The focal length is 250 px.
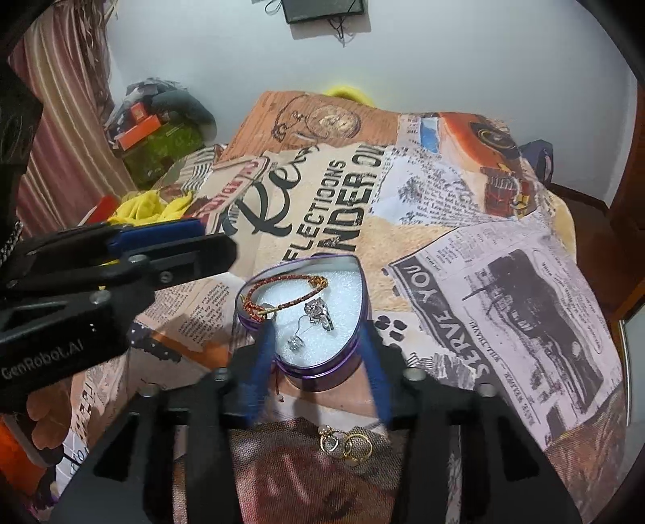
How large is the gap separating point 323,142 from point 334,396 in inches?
18.44

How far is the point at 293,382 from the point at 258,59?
5.104ft

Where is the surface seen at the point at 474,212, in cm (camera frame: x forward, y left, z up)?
(26.5, -20.4, 6.9)

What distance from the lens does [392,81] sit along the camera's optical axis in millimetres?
978

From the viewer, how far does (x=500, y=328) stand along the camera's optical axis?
0.148m

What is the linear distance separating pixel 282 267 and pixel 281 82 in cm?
141.2

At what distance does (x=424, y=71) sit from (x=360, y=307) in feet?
4.428

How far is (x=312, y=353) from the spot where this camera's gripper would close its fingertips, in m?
0.021

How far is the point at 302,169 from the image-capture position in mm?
336

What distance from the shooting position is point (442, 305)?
0.579 ft

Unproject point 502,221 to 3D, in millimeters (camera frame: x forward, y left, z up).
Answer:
(239, -231, 55)

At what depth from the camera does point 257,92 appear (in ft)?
3.952

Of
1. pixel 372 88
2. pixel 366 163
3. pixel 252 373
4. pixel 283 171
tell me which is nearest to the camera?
pixel 252 373

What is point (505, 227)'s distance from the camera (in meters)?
0.226

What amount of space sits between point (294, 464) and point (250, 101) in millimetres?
1658

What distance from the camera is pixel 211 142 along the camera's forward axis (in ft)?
5.109

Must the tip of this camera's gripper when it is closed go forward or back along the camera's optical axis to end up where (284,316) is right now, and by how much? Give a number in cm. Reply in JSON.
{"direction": "forward", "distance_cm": 4.4}

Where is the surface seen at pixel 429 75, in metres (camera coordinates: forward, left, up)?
(0.884, -0.583, 0.970)

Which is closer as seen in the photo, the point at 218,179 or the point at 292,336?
the point at 292,336

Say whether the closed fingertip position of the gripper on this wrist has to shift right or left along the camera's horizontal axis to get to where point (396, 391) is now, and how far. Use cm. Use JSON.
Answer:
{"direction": "right", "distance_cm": 2.6}

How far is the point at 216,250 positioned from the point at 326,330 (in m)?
0.088

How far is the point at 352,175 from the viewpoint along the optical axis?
307 mm

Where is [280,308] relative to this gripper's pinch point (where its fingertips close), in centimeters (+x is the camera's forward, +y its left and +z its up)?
(5.1, 2.6, 0.6)

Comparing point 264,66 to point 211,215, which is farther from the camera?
point 264,66

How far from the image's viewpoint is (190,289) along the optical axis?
0.207 metres

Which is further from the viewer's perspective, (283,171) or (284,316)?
(283,171)

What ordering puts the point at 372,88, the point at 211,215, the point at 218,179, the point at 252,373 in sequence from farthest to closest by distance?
the point at 372,88 → the point at 218,179 → the point at 211,215 → the point at 252,373
